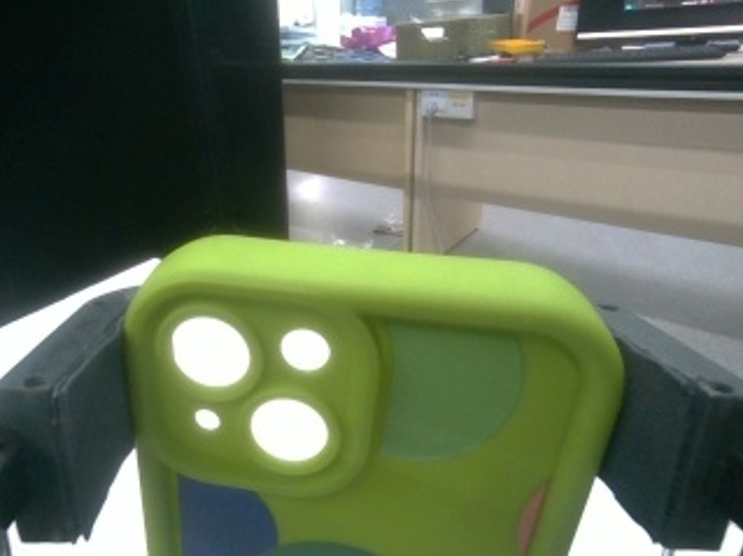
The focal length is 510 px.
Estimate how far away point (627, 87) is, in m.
0.871
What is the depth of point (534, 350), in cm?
7.5
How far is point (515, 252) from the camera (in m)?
2.046
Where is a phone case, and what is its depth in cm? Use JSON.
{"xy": [376, 389], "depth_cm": 7.9}
